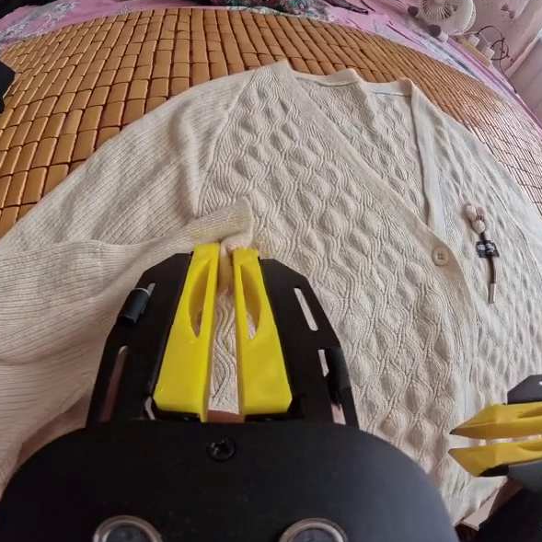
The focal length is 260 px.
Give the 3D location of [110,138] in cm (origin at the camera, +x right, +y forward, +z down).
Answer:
(-14.6, 18.8, -12.2)

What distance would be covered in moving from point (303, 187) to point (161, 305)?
0.165m

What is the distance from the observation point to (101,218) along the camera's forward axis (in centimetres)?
16.7

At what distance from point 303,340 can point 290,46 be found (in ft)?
1.457

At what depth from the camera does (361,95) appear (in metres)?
0.279

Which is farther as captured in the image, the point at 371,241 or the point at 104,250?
the point at 371,241

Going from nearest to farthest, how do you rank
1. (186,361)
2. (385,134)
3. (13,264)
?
(186,361) → (13,264) → (385,134)

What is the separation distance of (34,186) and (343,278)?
0.937 feet

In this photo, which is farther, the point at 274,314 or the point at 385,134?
the point at 385,134

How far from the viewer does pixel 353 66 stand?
1.087 feet

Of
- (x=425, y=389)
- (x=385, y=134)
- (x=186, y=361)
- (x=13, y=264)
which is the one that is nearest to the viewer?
(x=186, y=361)

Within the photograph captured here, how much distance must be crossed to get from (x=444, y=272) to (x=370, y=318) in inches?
4.11

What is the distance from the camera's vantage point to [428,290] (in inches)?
8.28

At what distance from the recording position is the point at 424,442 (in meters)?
0.167

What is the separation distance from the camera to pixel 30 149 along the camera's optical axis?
0.562 ft

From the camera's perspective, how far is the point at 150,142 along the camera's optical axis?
0.193 m

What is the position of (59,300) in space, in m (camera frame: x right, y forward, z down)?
(-0.151, 0.146, 0.025)

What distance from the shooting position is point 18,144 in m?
0.169

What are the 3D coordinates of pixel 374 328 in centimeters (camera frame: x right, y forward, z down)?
(8.0, 18.9, 4.5)

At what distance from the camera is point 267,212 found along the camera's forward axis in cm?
19.4

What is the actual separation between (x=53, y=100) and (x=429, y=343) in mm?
470

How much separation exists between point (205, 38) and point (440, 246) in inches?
16.75

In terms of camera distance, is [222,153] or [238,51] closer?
[222,153]
